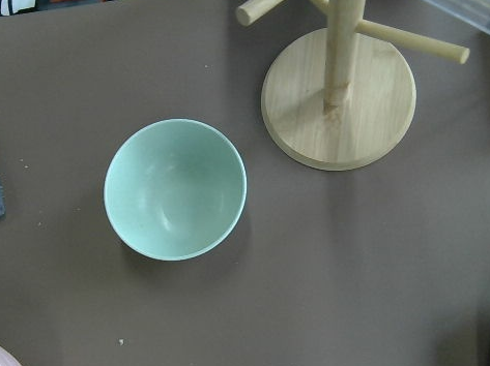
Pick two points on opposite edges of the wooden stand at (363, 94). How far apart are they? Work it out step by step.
True span ≈ 14.5 cm
Edges: (285, 50), (411, 121)
Apparent span = √((411 − 285)² + (121 − 50)²) = 145 px
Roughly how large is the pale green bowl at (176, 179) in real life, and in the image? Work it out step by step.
True span ≈ 13.3 cm
Edges: (104, 189), (246, 189)
Apparent span = 246 − 104 = 142 px
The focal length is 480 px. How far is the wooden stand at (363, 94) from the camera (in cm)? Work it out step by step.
Depth = focal length × true span / apparent span = 480 × 14.5 / 145 = 48.0 cm
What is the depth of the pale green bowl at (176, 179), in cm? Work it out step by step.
Depth = focal length × true span / apparent span = 480 × 13.3 / 142 = 45.0 cm
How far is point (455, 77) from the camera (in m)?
0.47
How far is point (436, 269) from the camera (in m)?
0.44
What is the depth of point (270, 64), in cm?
50.3
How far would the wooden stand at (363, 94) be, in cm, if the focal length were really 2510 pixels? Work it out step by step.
Depth = focal length × true span / apparent span = 2510 × 14.5 / 145 = 251.0 cm
